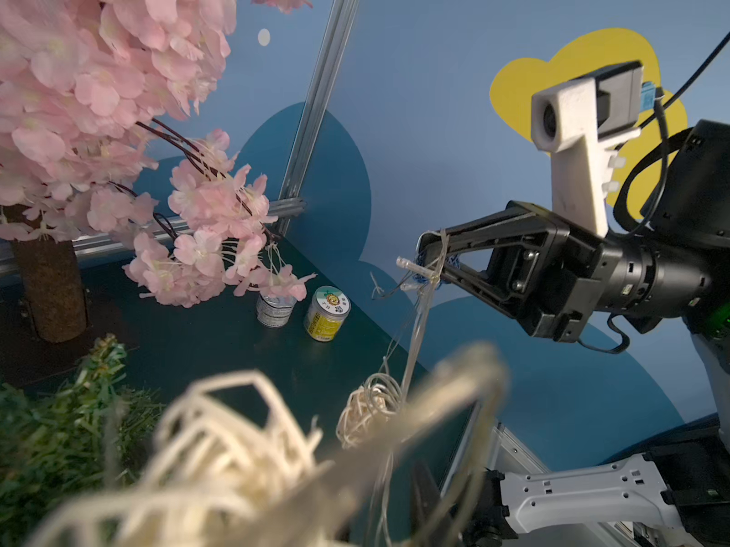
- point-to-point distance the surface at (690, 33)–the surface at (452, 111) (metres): 0.336
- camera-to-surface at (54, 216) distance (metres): 0.310
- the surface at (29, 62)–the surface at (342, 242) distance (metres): 0.653
